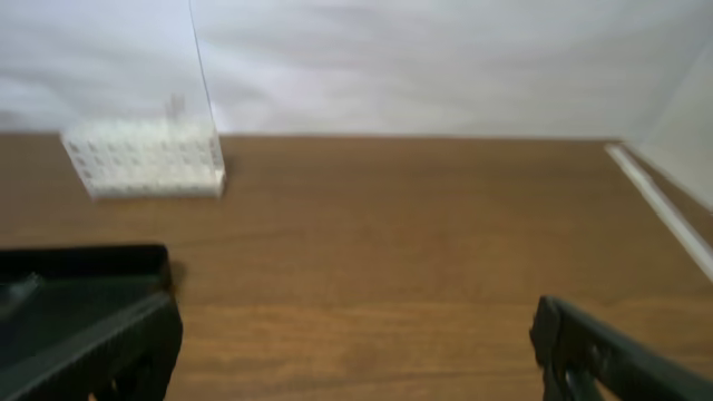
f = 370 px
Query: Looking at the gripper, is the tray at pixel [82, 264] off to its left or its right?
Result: From the hand's current position, the tray at pixel [82, 264] is to the left.
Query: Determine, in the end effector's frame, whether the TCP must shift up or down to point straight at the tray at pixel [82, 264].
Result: To aim directly at the tray at pixel [82, 264], the end effector must shift, in its own frame, down.
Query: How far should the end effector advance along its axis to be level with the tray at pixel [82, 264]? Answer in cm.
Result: The remaining forward travel before the fingers are even with the tray at pixel [82, 264] is 22.7 centimetres.
